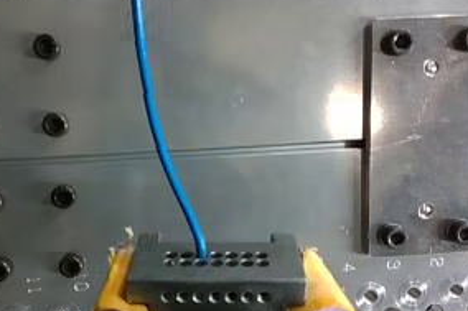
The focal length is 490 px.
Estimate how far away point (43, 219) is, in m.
0.21
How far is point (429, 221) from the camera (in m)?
0.22
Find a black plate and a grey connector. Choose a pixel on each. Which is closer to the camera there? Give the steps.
Black plate: at (427, 137), depth ~ 21.0 cm
Grey connector: at (216, 273), depth ~ 11.2 cm
Comparison: 11.2 < 21.0
Closer to the camera: grey connector
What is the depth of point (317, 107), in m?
0.21
